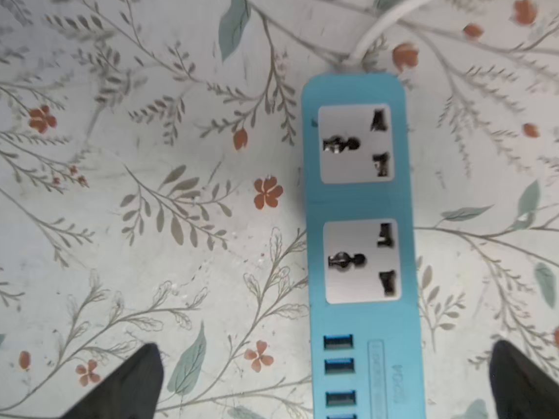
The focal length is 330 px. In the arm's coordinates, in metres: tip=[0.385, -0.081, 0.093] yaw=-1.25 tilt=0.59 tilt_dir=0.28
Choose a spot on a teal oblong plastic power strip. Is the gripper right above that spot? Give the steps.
Teal oblong plastic power strip: at (363, 266)
Going straight down, the gripper lands at: (319, 312)
Error right in the image ≈ 0.020 m
Error up in the image ≈ 0.019 m
Image right, in the arm's axes = (cos(yaw), sin(yaw)) = (cos(-1.25), sin(-1.25)) = (0.315, -0.949)
Image up, in the arm's axes = (-sin(yaw), cos(yaw)) = (0.949, 0.315)
Move = error right * image right + error up * image up = 0.020 * (0.315, -0.949) + 0.019 * (0.949, 0.315) = (0.024, -0.013) m
Target = tip + move = (0.385, -0.081) + (0.024, -0.013) = (0.409, -0.094) m
Length of the move = sqrt(0.024^2 + (-0.013)^2) = 0.027 m
Lined up (within 0.02 m)? 0.027 >= 0.02, so no
